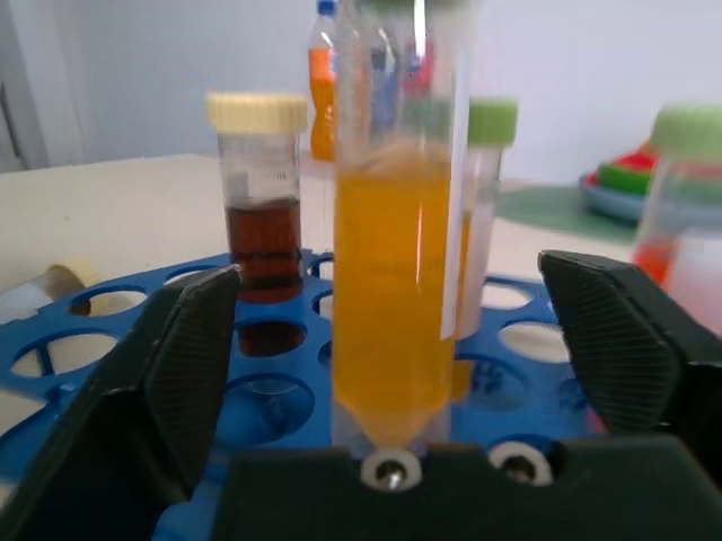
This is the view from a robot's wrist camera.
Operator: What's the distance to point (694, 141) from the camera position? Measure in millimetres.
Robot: 112 mm
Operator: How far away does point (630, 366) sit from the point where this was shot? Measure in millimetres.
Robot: 69 mm
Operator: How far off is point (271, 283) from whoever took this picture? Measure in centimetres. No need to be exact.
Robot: 17 cm
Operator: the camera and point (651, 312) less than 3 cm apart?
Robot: no
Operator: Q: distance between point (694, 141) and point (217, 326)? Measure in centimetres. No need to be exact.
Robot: 12 cm
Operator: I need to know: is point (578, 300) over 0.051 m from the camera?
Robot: yes
